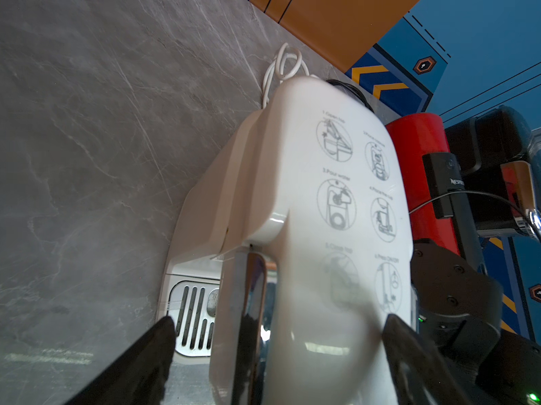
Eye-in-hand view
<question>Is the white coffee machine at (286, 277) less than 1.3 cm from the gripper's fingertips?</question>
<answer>no</answer>
